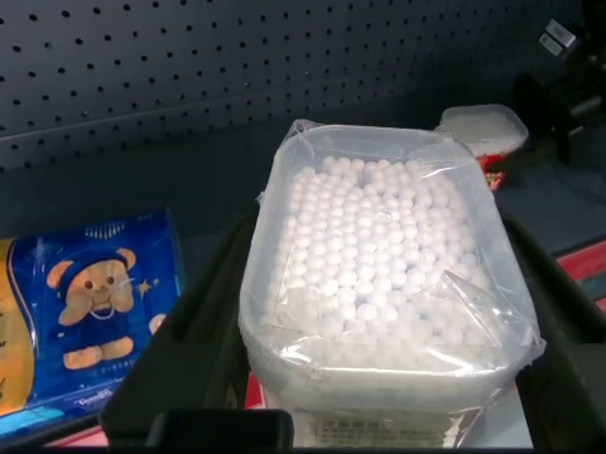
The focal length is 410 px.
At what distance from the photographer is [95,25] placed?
0.404m

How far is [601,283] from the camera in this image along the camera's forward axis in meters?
0.852

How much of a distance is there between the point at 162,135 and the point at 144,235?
0.186 metres

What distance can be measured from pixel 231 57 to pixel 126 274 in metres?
0.260

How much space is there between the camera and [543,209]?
0.469 metres

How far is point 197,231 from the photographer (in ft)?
1.437

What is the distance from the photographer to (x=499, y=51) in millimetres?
575

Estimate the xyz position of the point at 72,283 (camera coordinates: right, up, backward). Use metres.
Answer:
(-0.177, -0.044, -0.339)

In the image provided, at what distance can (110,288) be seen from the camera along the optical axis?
336 millimetres

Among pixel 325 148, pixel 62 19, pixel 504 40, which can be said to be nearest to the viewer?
pixel 325 148

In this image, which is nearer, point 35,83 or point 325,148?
point 325,148

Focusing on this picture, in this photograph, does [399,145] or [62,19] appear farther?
[62,19]

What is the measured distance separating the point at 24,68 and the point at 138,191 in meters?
0.146

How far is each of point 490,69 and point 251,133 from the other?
0.367m

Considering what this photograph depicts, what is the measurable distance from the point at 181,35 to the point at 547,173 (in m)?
0.456

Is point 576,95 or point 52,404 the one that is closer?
point 52,404

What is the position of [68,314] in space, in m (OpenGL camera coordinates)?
(-0.171, -0.065, -0.323)

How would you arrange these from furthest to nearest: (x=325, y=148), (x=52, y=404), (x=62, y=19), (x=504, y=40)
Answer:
(x=504, y=40), (x=62, y=19), (x=52, y=404), (x=325, y=148)

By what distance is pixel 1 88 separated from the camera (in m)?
0.423

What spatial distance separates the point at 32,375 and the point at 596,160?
0.649m

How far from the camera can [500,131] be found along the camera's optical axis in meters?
0.426

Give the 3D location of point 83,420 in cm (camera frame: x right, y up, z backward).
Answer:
(-16.0, -14.3, -32.0)

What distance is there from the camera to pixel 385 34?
0.500 meters
